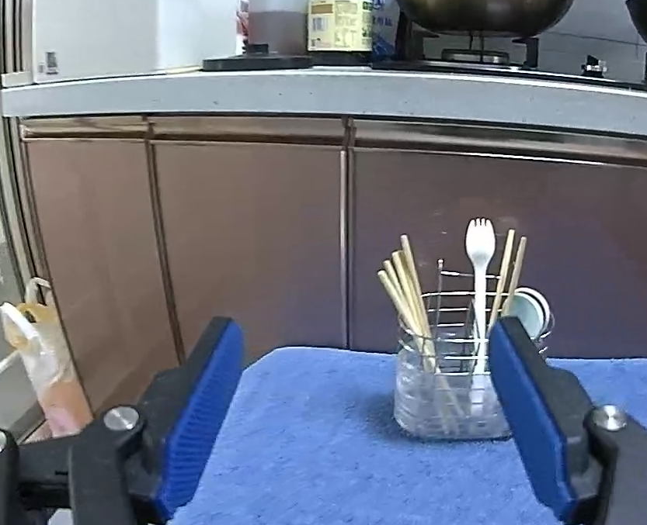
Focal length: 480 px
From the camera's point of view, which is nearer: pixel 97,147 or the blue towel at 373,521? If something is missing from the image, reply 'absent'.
the blue towel at 373,521

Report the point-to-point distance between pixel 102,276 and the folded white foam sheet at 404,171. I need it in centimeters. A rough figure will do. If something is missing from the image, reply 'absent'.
absent

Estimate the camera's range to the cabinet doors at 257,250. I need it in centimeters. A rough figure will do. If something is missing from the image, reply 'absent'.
59 cm

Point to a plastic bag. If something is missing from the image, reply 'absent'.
43,366

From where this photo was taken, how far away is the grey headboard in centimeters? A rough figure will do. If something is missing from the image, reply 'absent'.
absent

